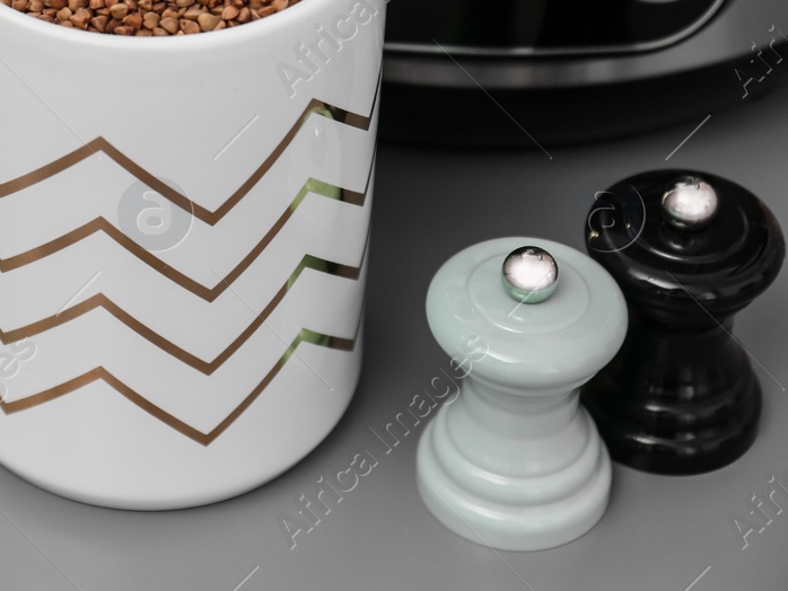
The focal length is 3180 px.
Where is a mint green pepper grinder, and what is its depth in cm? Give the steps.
Location: (522, 393)
Endpoints: (510, 548), (528, 241)
Size in pixels = sqrt((528 - 510)^2 + (548 - 241)^2) = 308 px
Real size: about 6.2 cm
Distance from the camera = focal length * real size / size in pixels = 3180 * 6.2 / 308 = 64.0 cm
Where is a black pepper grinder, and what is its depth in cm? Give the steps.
Location: (680, 317)
Endpoints: (673, 473), (688, 173)
Size in pixels = sqrt((688 - 673)^2 + (473 - 173)^2) = 300 px
Real size: about 6.1 cm
Distance from the camera = focal length * real size / size in pixels = 3180 * 6.1 / 300 = 64.7 cm
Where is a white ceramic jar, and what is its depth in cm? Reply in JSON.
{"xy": [149, 187], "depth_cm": 60.6}
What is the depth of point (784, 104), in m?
0.750
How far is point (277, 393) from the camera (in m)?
0.646
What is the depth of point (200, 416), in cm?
64.1
